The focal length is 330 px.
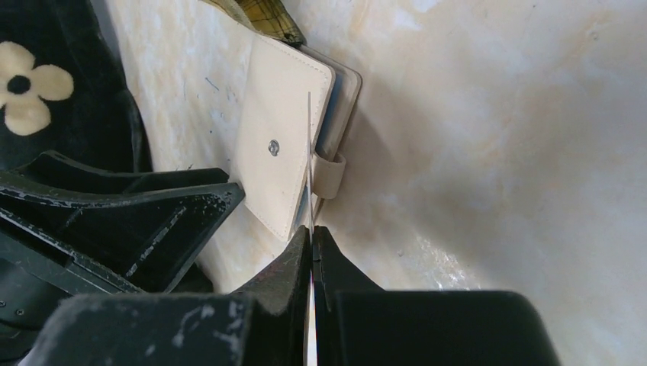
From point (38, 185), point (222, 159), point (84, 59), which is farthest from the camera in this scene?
point (84, 59)

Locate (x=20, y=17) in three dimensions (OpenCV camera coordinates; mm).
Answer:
(-355, -195, 382)

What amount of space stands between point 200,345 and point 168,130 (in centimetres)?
35.9

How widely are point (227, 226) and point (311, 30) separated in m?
0.180

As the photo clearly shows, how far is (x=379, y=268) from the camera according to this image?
0.169 metres

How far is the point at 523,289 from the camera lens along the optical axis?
0.394 feet

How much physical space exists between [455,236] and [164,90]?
32.0 centimetres

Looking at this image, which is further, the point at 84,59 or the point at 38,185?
the point at 84,59

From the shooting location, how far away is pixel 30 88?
363mm

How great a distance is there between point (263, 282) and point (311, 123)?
93mm

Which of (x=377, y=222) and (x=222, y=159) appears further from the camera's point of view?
(x=222, y=159)

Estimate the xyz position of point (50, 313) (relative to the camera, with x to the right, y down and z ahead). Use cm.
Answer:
(-15.3, 7.2, 18.3)

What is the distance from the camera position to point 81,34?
1.315 ft

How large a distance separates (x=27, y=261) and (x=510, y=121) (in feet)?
0.738

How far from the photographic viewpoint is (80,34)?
40.1 centimetres

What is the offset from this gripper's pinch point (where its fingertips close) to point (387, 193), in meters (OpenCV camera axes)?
(0.034, -0.017, 0.008)

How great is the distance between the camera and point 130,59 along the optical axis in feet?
1.307

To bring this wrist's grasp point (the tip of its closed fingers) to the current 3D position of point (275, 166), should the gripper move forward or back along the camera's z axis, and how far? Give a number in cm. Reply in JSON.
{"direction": "forward", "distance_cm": 3.6}

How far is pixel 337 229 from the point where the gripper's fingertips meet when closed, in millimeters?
40

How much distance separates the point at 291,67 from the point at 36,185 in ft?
0.451

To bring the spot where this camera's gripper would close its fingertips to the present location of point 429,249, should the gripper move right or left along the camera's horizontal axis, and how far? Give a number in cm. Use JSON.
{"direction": "right", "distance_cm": 5.1}

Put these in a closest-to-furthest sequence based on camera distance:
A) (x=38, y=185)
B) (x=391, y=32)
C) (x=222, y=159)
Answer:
(x=391, y=32), (x=38, y=185), (x=222, y=159)

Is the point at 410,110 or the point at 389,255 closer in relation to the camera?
the point at 410,110

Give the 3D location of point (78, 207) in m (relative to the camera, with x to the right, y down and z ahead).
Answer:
(-0.123, 0.011, 0.164)

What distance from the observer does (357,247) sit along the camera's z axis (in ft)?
0.583

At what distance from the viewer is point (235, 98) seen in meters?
0.239

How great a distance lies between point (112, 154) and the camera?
38.2 centimetres
